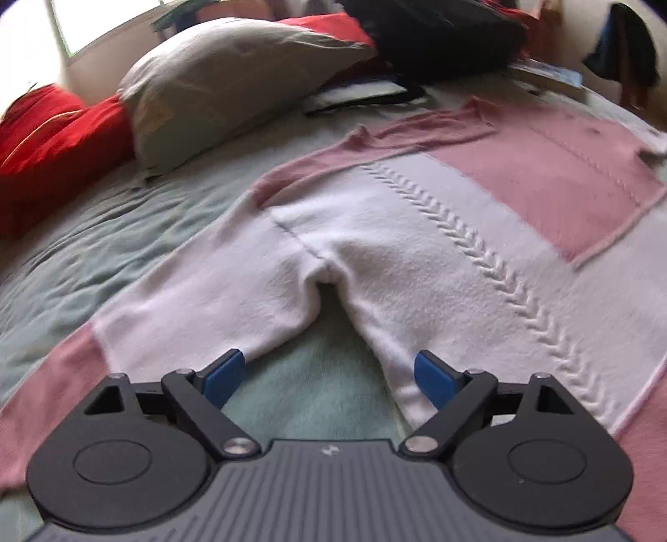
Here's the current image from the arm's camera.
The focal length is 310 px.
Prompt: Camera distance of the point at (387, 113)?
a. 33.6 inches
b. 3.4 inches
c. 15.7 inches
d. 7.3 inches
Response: c

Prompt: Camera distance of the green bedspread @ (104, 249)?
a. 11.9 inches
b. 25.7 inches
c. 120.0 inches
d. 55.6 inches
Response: a

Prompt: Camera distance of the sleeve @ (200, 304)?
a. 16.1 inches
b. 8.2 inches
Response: b

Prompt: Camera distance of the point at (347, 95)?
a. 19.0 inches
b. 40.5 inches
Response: a

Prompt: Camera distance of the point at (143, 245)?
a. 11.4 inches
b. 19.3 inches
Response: a

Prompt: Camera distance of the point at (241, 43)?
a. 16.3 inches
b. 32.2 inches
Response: a

